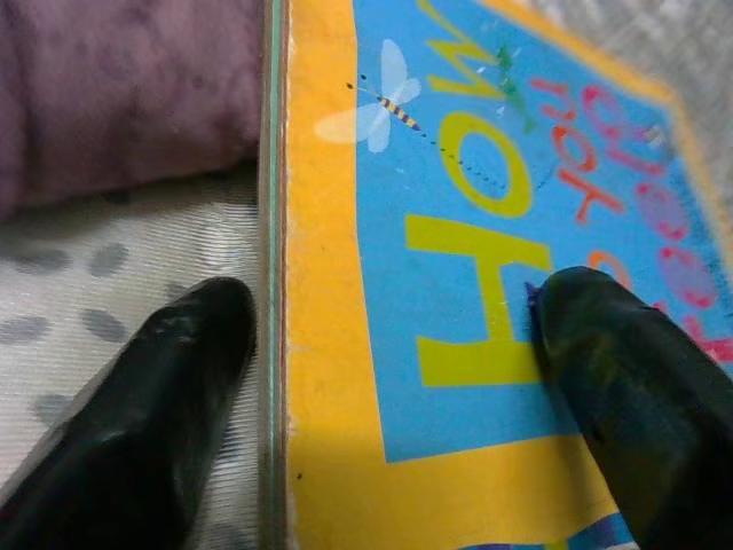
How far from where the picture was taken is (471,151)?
119 mm

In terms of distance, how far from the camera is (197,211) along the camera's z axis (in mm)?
111

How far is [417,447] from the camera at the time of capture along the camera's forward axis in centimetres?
8.0

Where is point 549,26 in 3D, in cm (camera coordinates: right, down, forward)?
(6.7, -9.3, 17.5)

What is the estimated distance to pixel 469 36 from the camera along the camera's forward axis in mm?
137

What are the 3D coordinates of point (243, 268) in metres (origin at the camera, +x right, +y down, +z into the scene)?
(-0.030, -0.001, 0.110)

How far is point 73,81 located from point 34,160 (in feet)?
0.047

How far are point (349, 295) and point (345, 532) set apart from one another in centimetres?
3.7

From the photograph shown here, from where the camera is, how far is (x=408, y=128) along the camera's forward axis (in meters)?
0.108

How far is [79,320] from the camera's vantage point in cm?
9.1

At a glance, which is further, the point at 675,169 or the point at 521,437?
the point at 675,169

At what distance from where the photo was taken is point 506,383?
95 millimetres

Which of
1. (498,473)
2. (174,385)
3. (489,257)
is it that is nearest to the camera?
(174,385)

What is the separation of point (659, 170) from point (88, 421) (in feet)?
0.652

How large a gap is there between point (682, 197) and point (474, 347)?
0.138 meters

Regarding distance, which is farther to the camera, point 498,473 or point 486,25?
point 486,25

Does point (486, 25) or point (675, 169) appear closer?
point (486, 25)

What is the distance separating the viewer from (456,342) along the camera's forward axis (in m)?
0.092

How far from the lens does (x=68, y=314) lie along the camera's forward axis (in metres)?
0.091

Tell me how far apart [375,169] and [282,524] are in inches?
2.66

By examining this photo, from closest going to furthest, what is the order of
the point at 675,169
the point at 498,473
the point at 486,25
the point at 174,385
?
the point at 174,385 < the point at 498,473 < the point at 486,25 < the point at 675,169

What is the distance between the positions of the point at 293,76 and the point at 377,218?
34 millimetres

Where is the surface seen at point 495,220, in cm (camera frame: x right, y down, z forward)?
(3.0, -1.3, 11.4)
